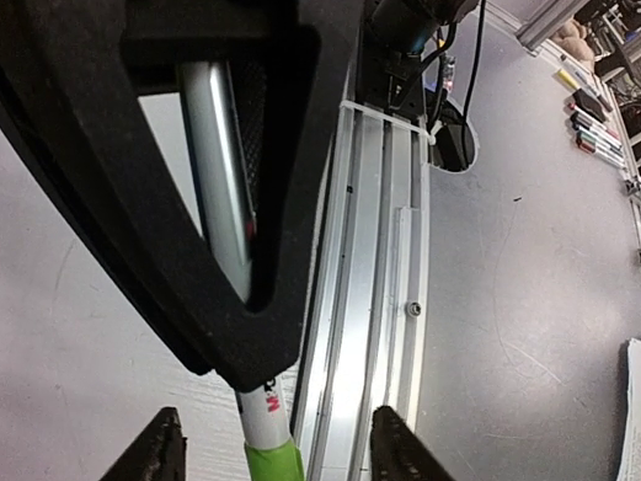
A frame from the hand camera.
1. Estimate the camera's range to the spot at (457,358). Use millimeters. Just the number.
322
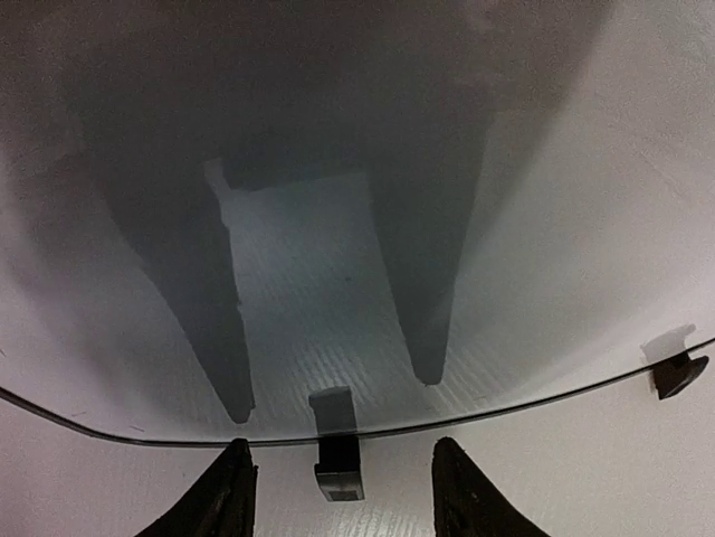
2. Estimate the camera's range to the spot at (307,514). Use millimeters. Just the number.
124
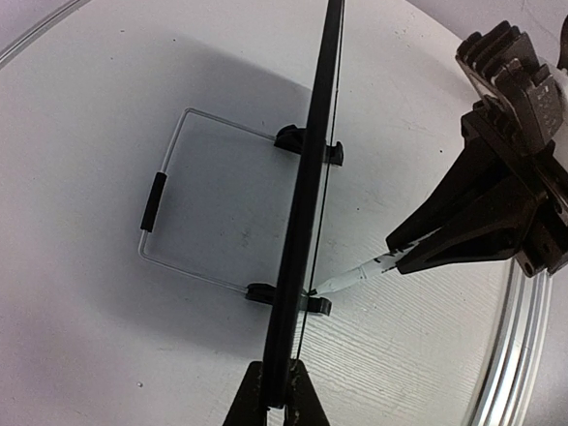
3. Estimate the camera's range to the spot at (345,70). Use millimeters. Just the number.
411
